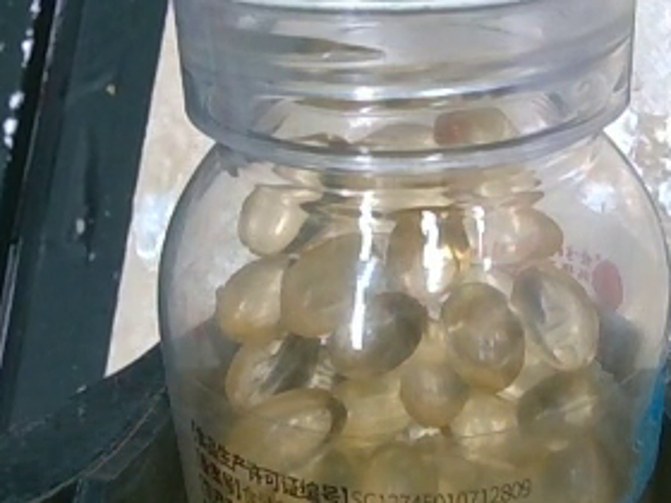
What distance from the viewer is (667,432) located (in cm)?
9.7

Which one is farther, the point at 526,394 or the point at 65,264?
the point at 65,264

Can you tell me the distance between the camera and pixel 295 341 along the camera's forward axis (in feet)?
0.256

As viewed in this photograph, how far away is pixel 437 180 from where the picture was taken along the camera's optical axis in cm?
7.1

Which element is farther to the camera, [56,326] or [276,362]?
[56,326]

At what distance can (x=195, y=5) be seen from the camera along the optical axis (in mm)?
72

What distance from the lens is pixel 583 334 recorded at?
7.5 centimetres

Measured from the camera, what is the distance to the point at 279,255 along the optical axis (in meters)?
0.077

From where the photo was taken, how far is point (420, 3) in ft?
0.208

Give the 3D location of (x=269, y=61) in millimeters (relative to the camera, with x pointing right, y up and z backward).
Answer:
(-5, 14, -68)

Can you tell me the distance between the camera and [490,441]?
7.6 centimetres

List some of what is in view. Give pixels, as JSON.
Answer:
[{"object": "clear bottle", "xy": [410, 331]}]

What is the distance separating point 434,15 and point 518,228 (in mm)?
19

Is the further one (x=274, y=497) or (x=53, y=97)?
(x=53, y=97)

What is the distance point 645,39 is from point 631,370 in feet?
0.698

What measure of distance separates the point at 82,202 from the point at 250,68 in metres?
0.253

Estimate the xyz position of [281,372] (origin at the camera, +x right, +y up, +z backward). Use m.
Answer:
(-0.004, -0.010, -0.079)
